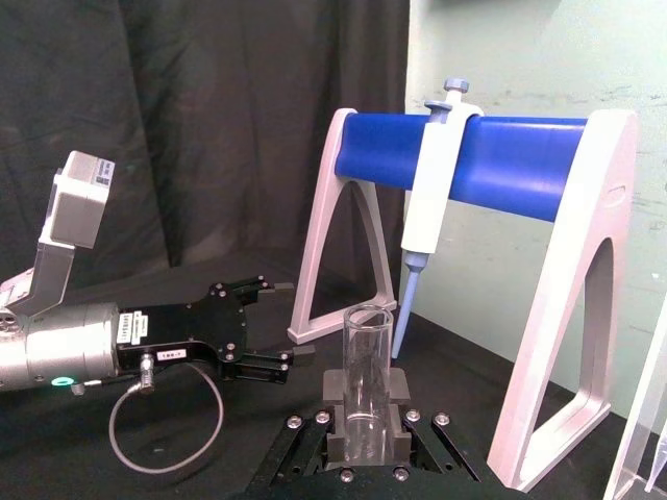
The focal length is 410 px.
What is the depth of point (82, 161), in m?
0.230
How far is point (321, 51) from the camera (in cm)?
76.1
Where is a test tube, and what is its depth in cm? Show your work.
Pixel: (367, 328)
Opposite edges: (344, 384), (389, 385)
Size in the image = sqrt((389 - 344)^2 + (385 - 384)^2) = 45 px
True size: about 1.5 cm
Distance = focal length * true size / size in the image = 410 * 1.5 / 45 = 13.7 cm
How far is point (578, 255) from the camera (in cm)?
25.1
